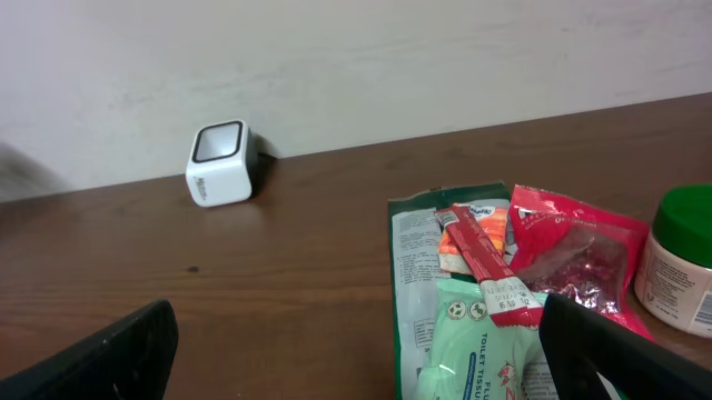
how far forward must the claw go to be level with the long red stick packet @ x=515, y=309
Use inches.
3.7
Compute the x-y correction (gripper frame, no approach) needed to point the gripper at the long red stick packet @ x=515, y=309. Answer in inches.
right: 3.8 and down: 3.0
